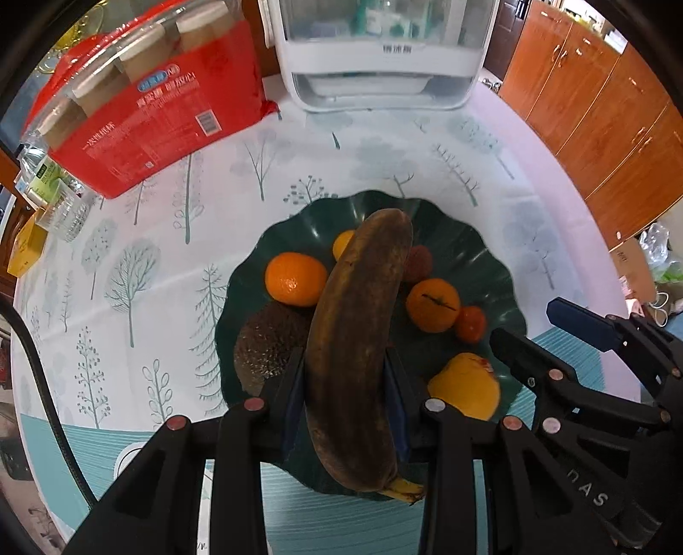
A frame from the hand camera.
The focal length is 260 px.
[INFO] viewer distance to the brown overripe banana seen at (357, 341): 100mm
[INFO] the dark green fruit plate seen at (469, 239) distance from the brown overripe banana seen at (357, 341): 154mm
[INFO] estimated depth of the dark green fruit plate seen at (469, 239): 198mm
[INFO] farther from camera (the spot at pixel (299, 102) vs the spot at pixel (304, 363)): the spot at pixel (299, 102)
[INFO] estimated depth of the avocado seen at (269, 346): 145mm
[INFO] the spot at pixel (494, 428) vs the spot at pixel (384, 280) farther: the spot at pixel (384, 280)
[INFO] the spot at pixel (257, 321) camera range: 154mm
[INFO] straight-line distance the avocado seen at (269, 346) to the spot at pixel (494, 428): 121mm
